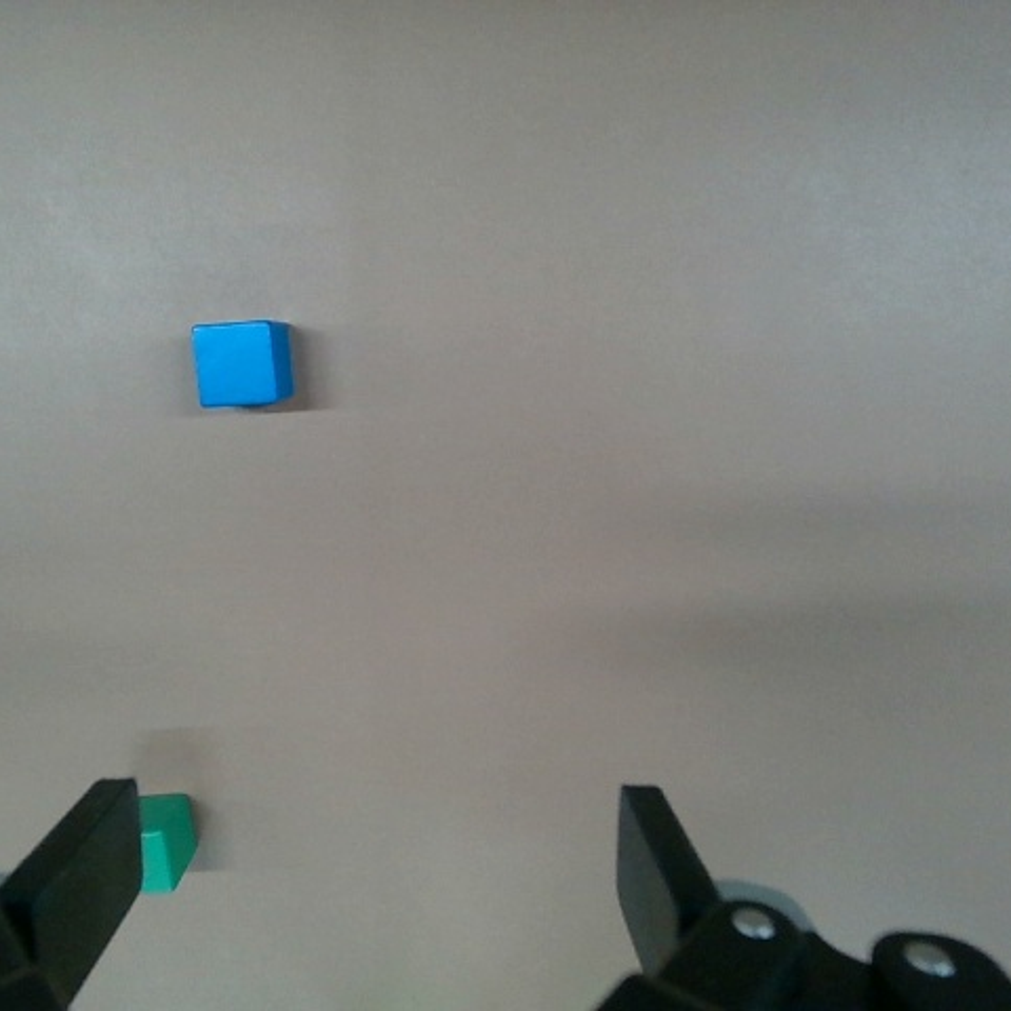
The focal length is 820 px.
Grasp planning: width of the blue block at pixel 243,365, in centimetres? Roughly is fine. 6
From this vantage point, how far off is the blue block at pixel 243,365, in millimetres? 490
